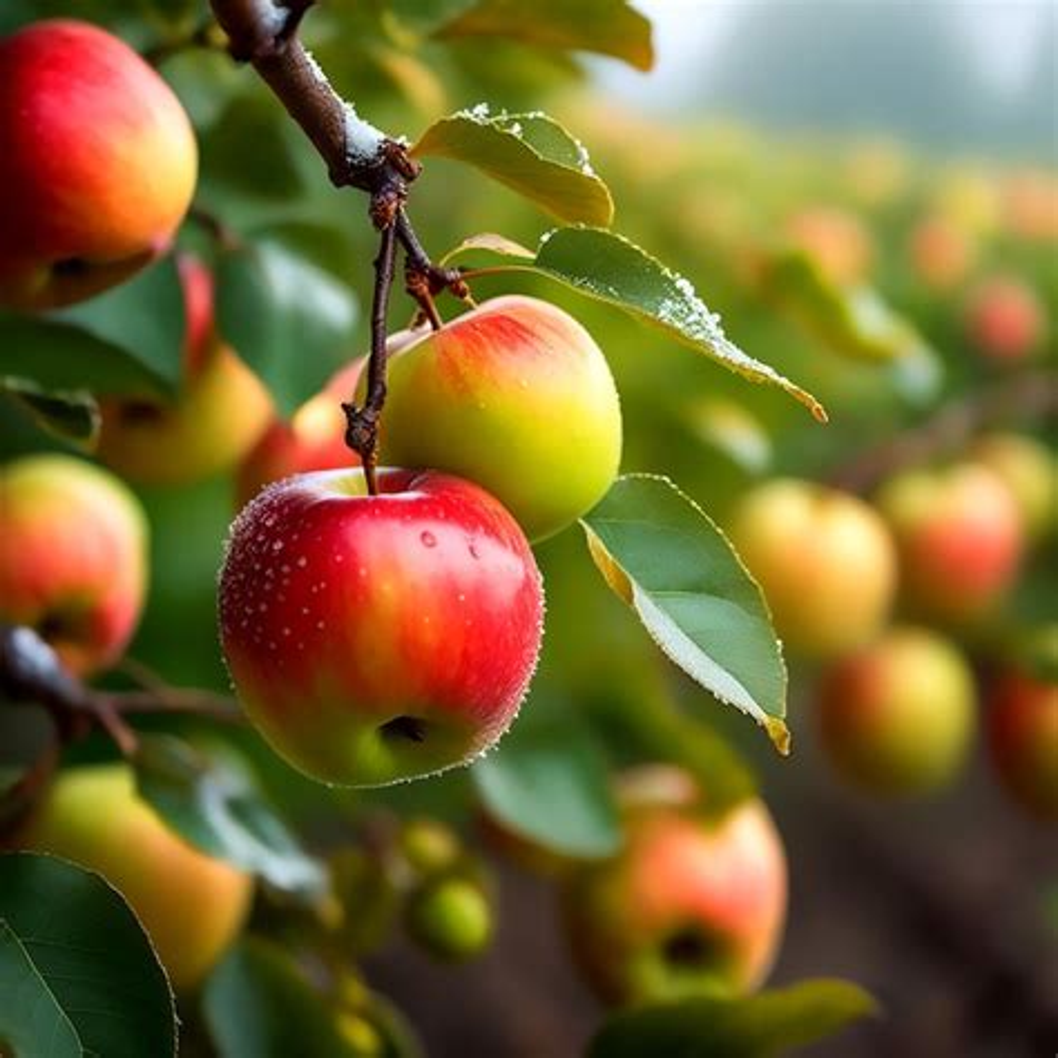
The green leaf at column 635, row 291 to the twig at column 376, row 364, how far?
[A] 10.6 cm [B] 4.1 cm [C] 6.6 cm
C
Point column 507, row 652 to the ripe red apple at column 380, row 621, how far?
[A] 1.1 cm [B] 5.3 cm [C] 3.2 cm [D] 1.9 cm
C
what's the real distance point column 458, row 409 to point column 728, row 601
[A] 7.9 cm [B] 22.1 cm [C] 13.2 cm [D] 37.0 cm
A
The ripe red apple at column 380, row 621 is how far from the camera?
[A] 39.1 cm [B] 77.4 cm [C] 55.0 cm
C
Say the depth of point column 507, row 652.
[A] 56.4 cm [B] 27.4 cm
A
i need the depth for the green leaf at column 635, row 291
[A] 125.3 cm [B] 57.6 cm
B
